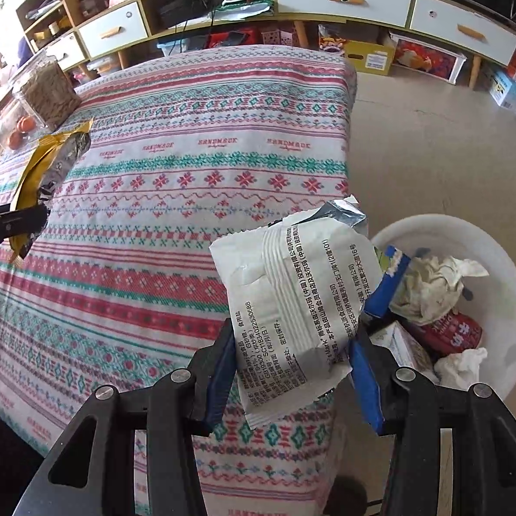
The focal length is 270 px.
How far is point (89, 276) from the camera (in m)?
0.185
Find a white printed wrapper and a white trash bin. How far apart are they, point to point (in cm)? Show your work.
White printed wrapper: at (296, 311), depth ≈ 10.4 cm
White trash bin: at (505, 272), depth ≈ 19.6 cm
Difference in the image plane ≈ 20.0 cm
Depth difference = 19.6 − 10.4 = 9.2 cm
Distance = √(difference in the image plane² + depth difference²) = √(20.0² + 9.2²) = 22.0 cm
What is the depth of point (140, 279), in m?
0.183
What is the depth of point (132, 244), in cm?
19.6
